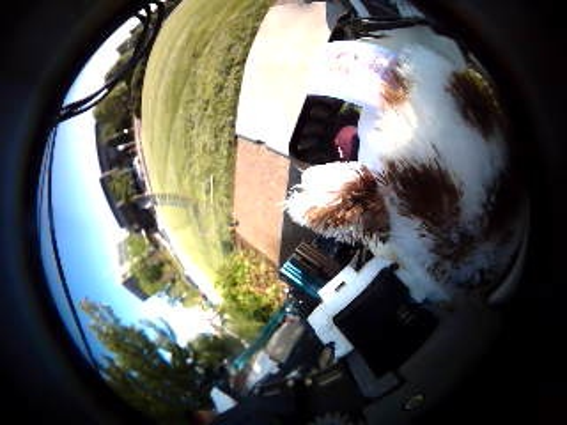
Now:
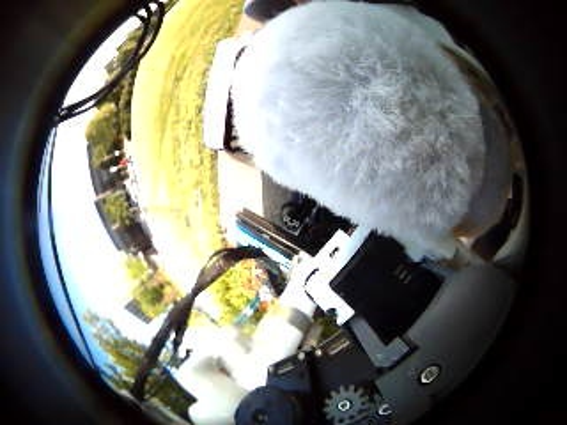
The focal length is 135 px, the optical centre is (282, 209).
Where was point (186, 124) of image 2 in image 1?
[202, 105]
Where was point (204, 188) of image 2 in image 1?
[217, 176]
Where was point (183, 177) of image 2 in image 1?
[194, 162]
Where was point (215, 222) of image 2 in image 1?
[226, 213]
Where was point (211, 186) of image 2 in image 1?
[226, 176]
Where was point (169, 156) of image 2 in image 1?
[179, 138]
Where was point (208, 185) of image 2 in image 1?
[222, 173]
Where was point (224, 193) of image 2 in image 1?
[239, 185]
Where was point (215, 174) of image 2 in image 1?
[231, 163]
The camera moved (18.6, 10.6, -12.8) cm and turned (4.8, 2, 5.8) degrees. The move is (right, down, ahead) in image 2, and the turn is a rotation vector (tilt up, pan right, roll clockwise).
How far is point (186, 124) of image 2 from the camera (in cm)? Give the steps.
Match in image 1: (202, 105)
Lens distortion: too large to triangulate
Depth ≈ 143.3 cm
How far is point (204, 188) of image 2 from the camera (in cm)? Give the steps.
Match in image 1: (217, 176)
Lens distortion: too large to triangulate
Depth ≈ 178.7 cm
